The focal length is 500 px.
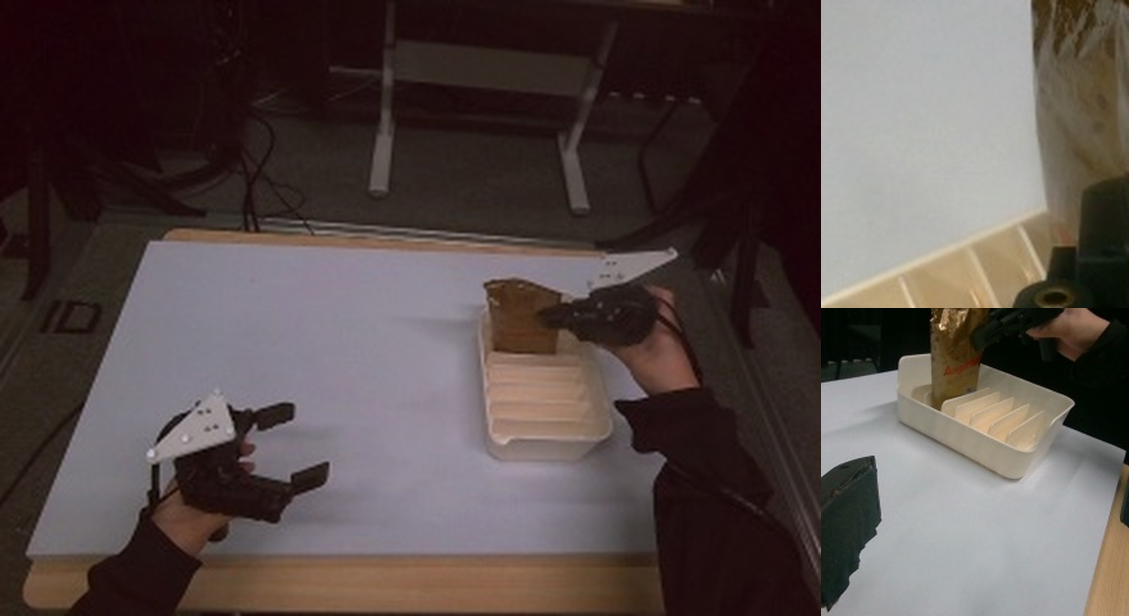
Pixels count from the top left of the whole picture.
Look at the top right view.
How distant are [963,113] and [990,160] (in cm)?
4.1

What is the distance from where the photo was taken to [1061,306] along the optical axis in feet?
0.224

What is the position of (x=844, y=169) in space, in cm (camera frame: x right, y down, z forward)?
(-6.9, 1.0, 29.9)

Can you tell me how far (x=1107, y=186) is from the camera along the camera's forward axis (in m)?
0.093

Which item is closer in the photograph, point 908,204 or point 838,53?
point 908,204

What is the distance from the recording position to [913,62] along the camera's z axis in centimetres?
34.8

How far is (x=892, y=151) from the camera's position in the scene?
0.302m

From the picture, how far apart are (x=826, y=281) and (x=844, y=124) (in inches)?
3.96

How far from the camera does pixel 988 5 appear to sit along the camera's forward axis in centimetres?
37.8

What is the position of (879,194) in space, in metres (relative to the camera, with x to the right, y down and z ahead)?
(-0.049, 0.023, 0.285)

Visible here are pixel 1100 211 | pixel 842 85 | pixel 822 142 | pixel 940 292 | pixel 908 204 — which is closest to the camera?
pixel 1100 211

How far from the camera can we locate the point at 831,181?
0.295 m

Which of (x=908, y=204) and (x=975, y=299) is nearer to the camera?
(x=975, y=299)

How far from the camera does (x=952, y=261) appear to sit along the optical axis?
20.2 cm

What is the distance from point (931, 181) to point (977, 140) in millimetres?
37

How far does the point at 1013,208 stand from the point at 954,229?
3.2 cm

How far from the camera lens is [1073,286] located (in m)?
0.073
